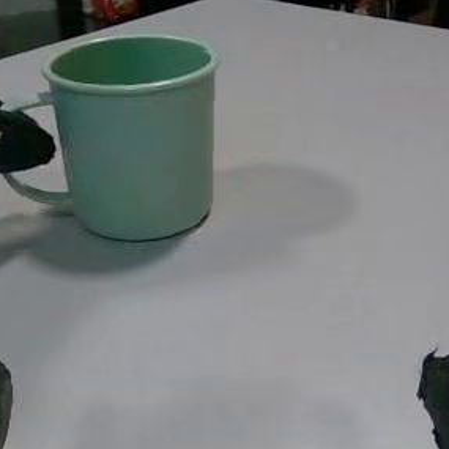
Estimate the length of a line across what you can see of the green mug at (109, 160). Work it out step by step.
Actual size ≈ 10.4 cm
Edge pixels: (107, 236), (114, 38)
Apparent size = √((114 - 107)² + (236 - 38)²) = 198 px
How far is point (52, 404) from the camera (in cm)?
24.3
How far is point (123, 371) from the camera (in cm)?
25.4
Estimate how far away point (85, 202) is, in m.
0.324
